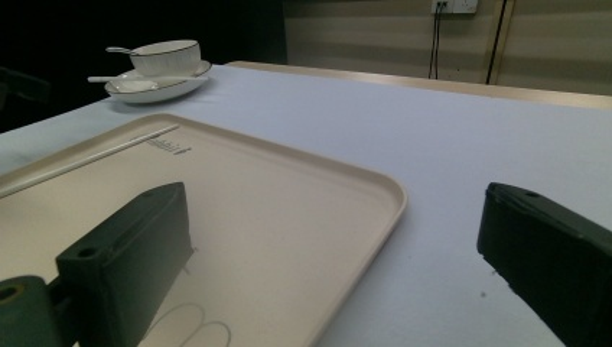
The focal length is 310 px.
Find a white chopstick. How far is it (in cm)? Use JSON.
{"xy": [36, 180], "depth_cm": 33.2}
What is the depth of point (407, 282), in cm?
18.6
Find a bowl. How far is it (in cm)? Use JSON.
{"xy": [169, 58], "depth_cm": 49.2}
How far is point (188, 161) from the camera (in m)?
0.330
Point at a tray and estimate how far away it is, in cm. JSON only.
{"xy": [296, 213], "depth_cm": 24.6}
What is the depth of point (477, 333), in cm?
15.7
